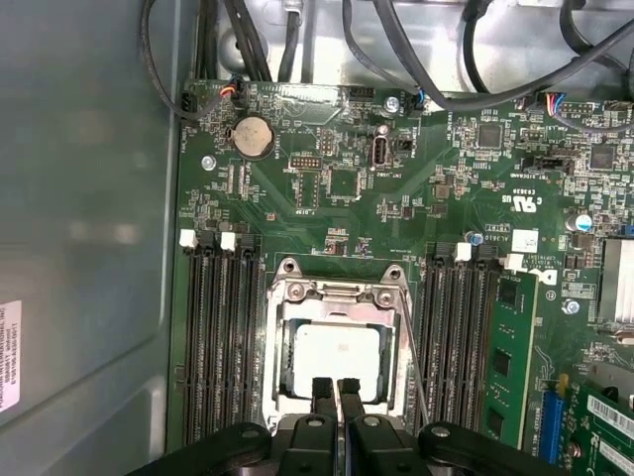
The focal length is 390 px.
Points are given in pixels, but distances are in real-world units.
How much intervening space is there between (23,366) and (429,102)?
0.202 meters

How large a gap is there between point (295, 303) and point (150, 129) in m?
0.109

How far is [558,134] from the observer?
20.1 cm

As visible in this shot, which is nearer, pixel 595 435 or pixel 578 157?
pixel 595 435

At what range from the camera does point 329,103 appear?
0.674ft

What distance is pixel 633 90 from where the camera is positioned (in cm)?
19.5

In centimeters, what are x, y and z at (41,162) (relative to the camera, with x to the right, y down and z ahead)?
(-8.1, -2.4, 11.5)

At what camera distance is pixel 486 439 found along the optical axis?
0.101m

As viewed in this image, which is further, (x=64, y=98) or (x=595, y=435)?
(x=595, y=435)

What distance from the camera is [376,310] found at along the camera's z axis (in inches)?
7.91

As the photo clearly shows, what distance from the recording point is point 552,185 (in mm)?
202

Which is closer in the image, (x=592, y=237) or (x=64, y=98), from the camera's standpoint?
(x=64, y=98)

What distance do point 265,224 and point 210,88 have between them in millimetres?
78

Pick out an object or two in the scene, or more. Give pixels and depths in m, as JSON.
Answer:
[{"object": "cpu cover", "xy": [337, 295], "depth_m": 0.203}, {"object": "green memory card", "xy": [516, 358], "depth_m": 0.179}]

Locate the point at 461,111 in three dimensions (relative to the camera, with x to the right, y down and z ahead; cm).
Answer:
(7.6, -6.8, 20.2)

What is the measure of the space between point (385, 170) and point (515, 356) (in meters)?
0.109

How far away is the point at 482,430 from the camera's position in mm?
199

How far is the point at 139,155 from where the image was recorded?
0.172m
